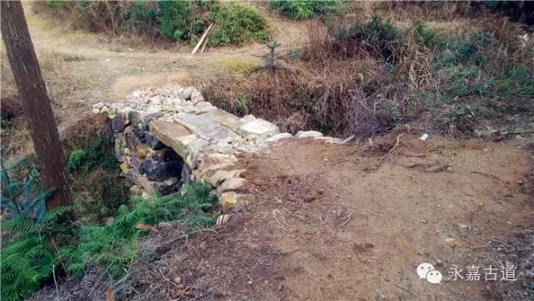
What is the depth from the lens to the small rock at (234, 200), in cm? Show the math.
Edge pixels: (219, 204), (253, 197)
Physical size across the line of sight ≈ 31.4 cm
Size in pixels = sqrt((253 - 219)^2 + (204 - 197)^2) = 35 px
Focal length ≈ 410 px
Depth = focal length * physical size / size in pixels = 410 * 31.4 / 35 = 367.8 cm
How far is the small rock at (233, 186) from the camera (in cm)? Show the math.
Edge pixels: (217, 187), (246, 182)
Physical size across the line of sight ≈ 27.9 cm
Size in pixels = sqrt((246 - 217)^2 + (187 - 182)^2) = 29 px
Depth = focal length * physical size / size in pixels = 410 * 27.9 / 29 = 394.4 cm
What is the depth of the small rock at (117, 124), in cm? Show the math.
Edge pixels: (118, 114), (118, 133)
Physical size across the line of sight ≈ 30.1 cm
Size in pixels = 133 - 114 = 19 px
Depth = focal length * physical size / size in pixels = 410 * 30.1 / 19 = 649.5 cm
